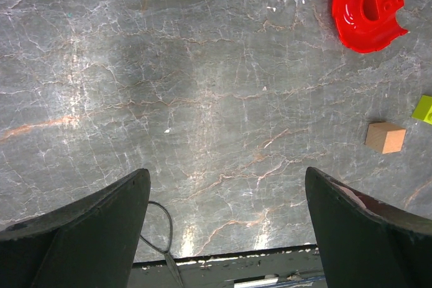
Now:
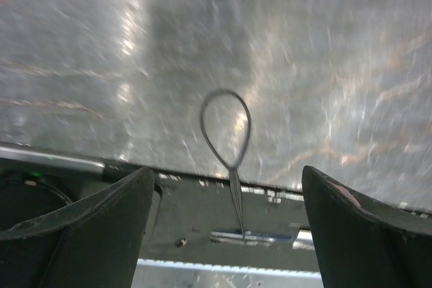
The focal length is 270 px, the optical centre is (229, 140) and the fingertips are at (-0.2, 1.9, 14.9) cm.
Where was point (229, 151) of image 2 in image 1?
[160, 240]
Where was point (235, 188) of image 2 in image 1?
[172, 265]
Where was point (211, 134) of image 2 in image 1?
[142, 232]
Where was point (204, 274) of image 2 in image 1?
out of view
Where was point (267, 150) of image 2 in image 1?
[188, 232]
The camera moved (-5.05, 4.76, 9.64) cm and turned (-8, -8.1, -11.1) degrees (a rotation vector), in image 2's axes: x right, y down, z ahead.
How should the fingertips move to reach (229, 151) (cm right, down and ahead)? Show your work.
In image 1: (160, 240)
Lens distortion: small
Without the rotation = (160, 240) rotated by (8, 8.1, 11.1) degrees = (188, 187)
Shift in x = 188 − 229 = -41 px
Pixels from centre = 188 − 229 = -41 px
Depth = (focal length × move right − pixels from centre × move ahead) / shift = (270 × (-5.05) − (-41) × 9.64) / (-41) = (-1363.5 − (-395.24)) / (-41) = -968.26 / (-41) = 23.6 cm
Right of the camera = (x − centre x) × depth / focal length = (229 − 229) × 23.6 / 270 = 0.0 cm
Down from the camera = (y − centre y) × depth / focal length = (151 − 140) × 23.6 / 270 = 1.0 cm
Offset = (right, down, depth) − fingertips = (0.0, 1.0, 23.6) − (-0.2, 1.9, 14.9) = (0.2, -0.9, 8.7) cm
If I closed now, would that point be between the fingertips? no
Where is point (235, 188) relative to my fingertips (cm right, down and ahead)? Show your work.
In image 1: (172, 265)
Lens distortion: small
Without the rotation = (172, 265) rotated by (8, 8.1, 11.1) degrees = (195, 211)
Shift in x = 195 − 235 = -40 px
Pixels from centre = 195 − 229 = -34 px
Depth = (focal length × move right − pixels from centre × move ahead) / shift = (270 × (-5.05) − (-34) × 9.64) / (-40) = (-1363.5 − (-327.76)) / (-40) = -1035.74 / (-40) = 25.9 cm
Right of the camera = (x − centre x) × depth / focal length = (235 − 229) × 25.9 / 270 = 0.6 cm
Down from the camera = (y − centre y) × depth / focal length = (188 − 140) × 25.9 / 270 = 4.6 cm
Offset = (right, down, depth) − fingertips = (0.6, 4.6, 25.9) − (-0.2, 1.9, 14.9) = (0.8, 2.7, 11.0) cm
If I closed now, would that point be between the fingertips? no
